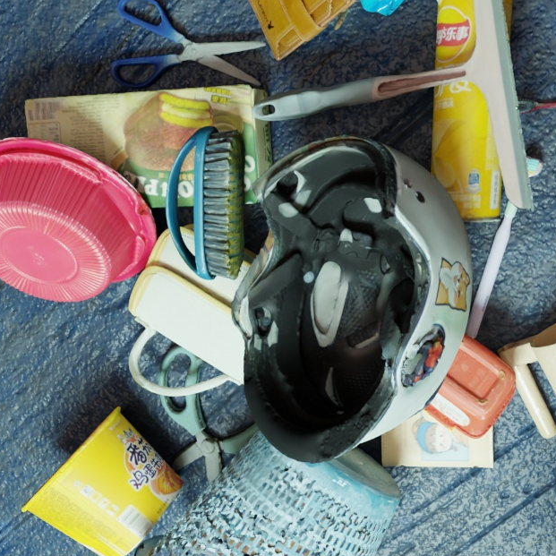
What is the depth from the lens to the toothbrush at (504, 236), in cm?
80.5
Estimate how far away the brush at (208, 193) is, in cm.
76.4
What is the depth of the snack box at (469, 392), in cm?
78.7
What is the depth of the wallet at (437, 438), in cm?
84.2
